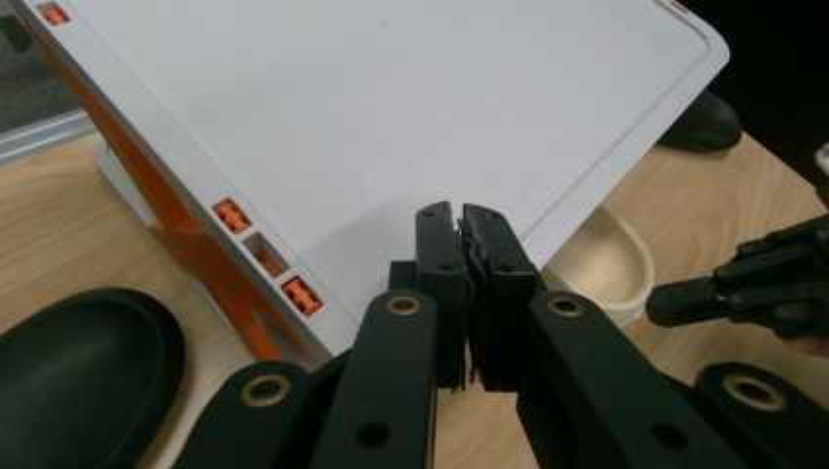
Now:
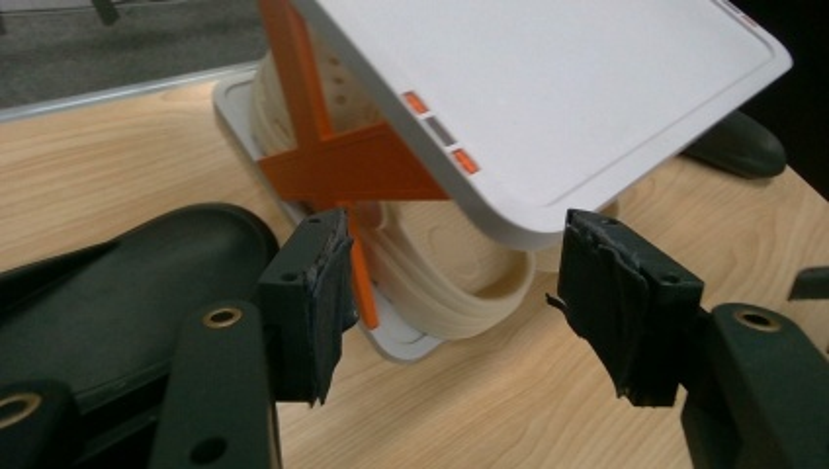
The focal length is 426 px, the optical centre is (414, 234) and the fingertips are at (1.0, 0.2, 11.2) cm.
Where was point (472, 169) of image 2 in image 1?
[310, 305]
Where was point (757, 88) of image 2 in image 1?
[693, 95]
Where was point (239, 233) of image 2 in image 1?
[127, 324]
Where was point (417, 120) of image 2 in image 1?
[234, 241]
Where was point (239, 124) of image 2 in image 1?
[123, 185]
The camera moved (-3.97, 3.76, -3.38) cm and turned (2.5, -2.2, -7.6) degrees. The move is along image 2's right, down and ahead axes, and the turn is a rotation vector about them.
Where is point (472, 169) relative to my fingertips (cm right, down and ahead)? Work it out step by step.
In image 1: (310, 305)
Lens distortion: small
With the camera's turn undone = (310, 305) rotated by (-2.5, 2.2, 7.6) degrees = (317, 310)
Parallax in x = 317 - 472 = -155 px
Pixels from centre = 317 - 414 = -97 px
Depth = (focal length × move right - pixels from centre × move ahead) / parallax = (426 × (-3.97) - (-97) × (-3.38)) / (-155) = (-1691.22 - 327.86) / (-155) = -2019.08 / (-155) = 13.0 cm
Right of the camera = (x - centre x) × depth / focal length = (472 - 414) × 13.0 / 426 = 1.8 cm
Down from the camera = (y - centre y) × depth / focal length = (169 - 234) × 13.0 / 426 = -2.0 cm
Offset = (right, down, depth) - fingertips = (1.8, -2.0, 13.0) - (1.0, 0.2, 11.2) = (0.8, -2.2, 1.8) cm
Is that point where the fingertips would close? no
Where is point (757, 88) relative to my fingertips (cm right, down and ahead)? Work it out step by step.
In image 1: (693, 95)
Lens distortion: small
With the camera's turn undone = (693, 95) rotated by (-2.5, 2.2, 7.6) degrees = (729, 151)
Parallax in y = 151 - 88 = 63 px
Pixels from centre = 151 - 234 = -83 px
Depth = (focal length × move down - pixels from centre × move ahead) / parallax = (426 × 3.76 - (-83) × (-3.38)) / 63 = (1601.76 - 280.54) / 63 = 1321.22 / 63 = 21.0 cm
Right of the camera ≈ 17.1 cm
Down from the camera ≈ -7.3 cm
Offset = (right, down, depth) - fingertips = (17.1, -7.3, 21.0) - (1.0, 0.2, 11.2) = (16.1, -7.5, 9.8) cm
Is that point where the fingertips would close? no
